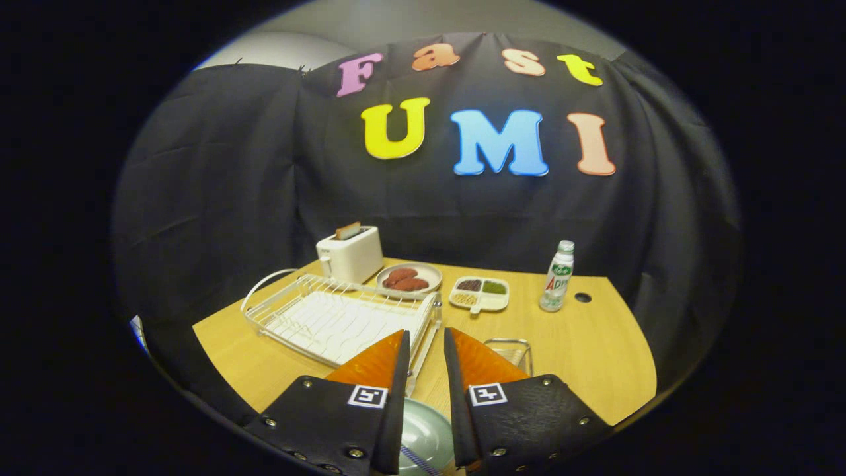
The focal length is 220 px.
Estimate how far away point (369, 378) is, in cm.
8.0
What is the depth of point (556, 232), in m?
0.702
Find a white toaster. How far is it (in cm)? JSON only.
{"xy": [350, 254], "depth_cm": 57.9}
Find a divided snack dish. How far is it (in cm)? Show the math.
Pixel: (480, 292)
Edges: (450, 294), (509, 298)
Size in pixels = sqrt((509 - 450)^2 + (298 - 294)^2) = 59 px
Physical size: about 15.7 cm
Depth = focal length * physical size / size in pixels = 220 * 15.7 / 59 = 58.5 cm
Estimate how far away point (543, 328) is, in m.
0.406
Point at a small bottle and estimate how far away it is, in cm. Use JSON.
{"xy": [556, 276], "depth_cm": 43.0}
